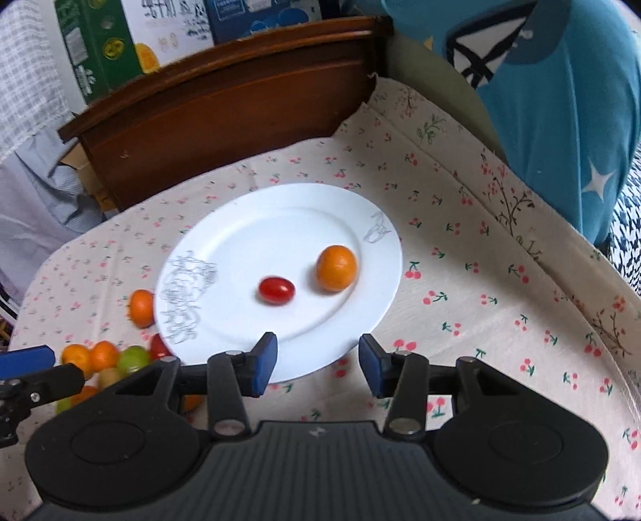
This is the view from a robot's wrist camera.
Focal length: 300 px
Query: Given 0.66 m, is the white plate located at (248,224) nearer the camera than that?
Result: Yep.
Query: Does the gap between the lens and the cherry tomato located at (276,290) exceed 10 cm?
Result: Yep.
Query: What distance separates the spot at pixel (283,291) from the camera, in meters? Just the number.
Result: 0.205
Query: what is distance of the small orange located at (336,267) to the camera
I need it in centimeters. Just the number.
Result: 19.3
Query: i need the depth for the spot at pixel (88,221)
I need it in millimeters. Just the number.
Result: 540
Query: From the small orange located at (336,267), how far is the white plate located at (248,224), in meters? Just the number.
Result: 0.125
